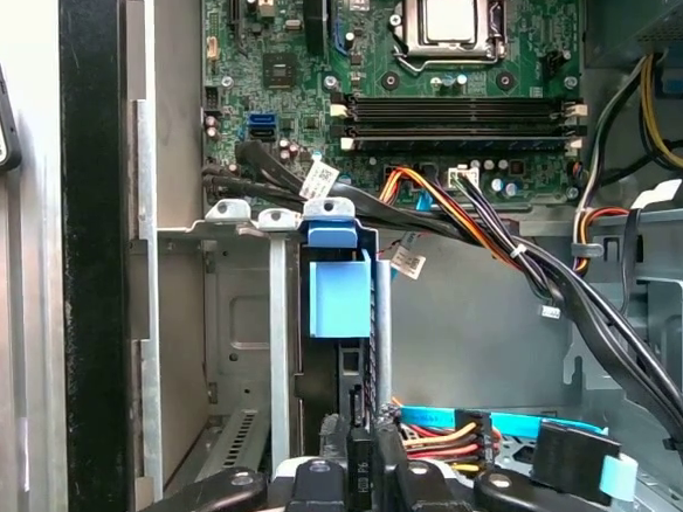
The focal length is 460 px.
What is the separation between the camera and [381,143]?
0.901 feet

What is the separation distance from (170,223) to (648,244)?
0.804 ft

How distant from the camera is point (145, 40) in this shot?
0.144 metres

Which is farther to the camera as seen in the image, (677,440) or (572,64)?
(572,64)

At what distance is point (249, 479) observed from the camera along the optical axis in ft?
0.336

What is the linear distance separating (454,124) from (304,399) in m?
0.207

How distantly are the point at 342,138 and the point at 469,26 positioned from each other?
4.48 inches

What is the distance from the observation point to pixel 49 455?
12.20 inches

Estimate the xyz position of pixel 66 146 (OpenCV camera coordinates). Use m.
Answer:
(-0.083, -0.033, 0.136)

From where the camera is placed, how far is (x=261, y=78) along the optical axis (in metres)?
0.293

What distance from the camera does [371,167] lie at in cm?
29.6

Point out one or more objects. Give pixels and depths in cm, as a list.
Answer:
- disk (342, 319): 15.8 cm
- grey drive cage (232, 319): 30.9 cm

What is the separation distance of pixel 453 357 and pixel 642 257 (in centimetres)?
13.2

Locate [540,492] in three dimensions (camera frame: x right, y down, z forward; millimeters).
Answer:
(41, 49, 95)

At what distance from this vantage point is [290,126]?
0.293 m

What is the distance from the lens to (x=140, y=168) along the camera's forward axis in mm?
144

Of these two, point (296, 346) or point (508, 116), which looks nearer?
point (296, 346)
